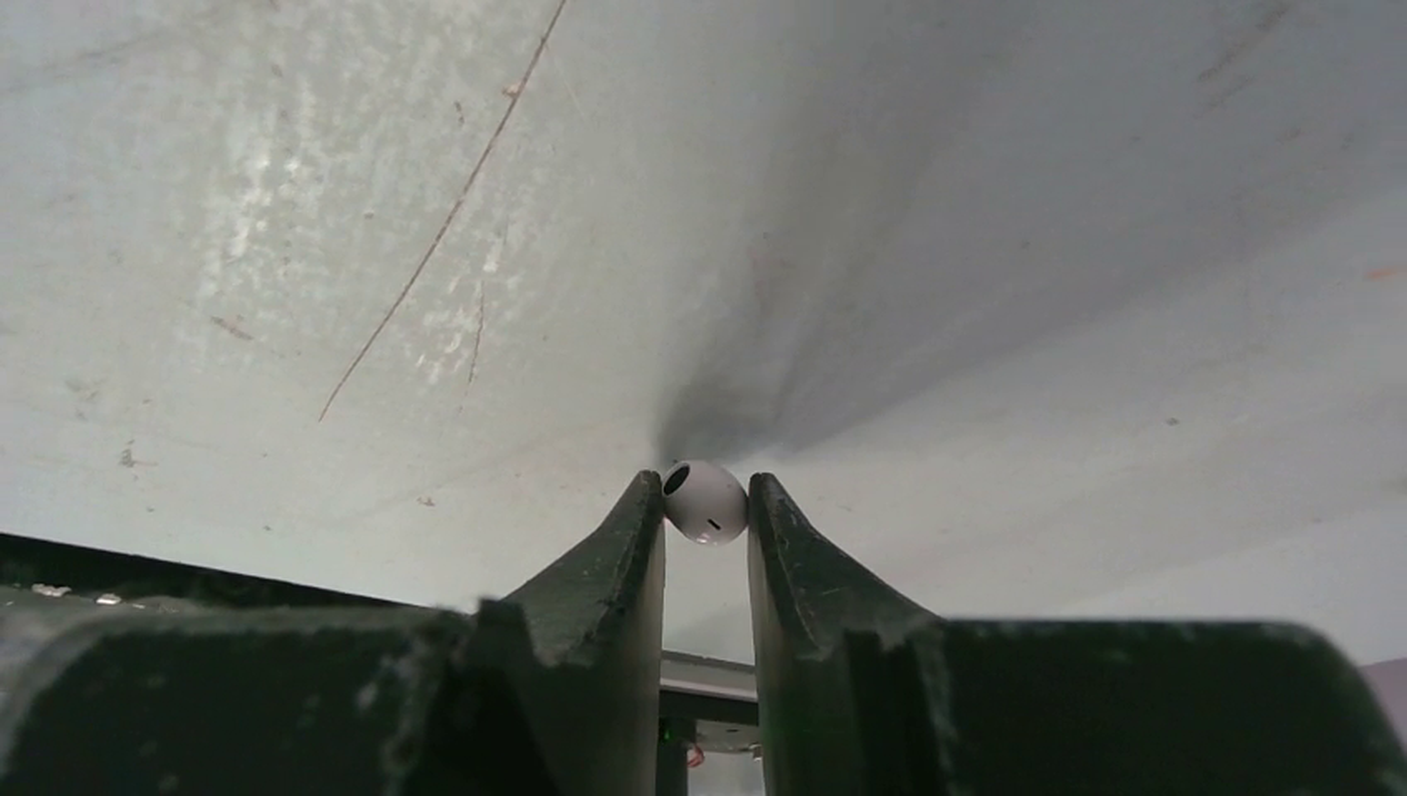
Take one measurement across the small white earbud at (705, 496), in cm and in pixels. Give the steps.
Physical span ≈ 1.7 cm
Edge pixels: (705, 461), (705, 543)
Span in the image = 543 - 461 = 82 px
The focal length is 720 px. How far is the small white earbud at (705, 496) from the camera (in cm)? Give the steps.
Distance from the camera = focal length × physical span / span in the image = 720 × 1.7 / 82 = 14.9 cm
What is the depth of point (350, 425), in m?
0.139
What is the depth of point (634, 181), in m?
0.094
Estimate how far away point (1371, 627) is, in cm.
27.6
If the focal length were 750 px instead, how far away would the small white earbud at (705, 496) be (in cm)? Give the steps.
Distance from the camera = focal length × physical span / span in the image = 750 × 1.7 / 82 = 15.5 cm
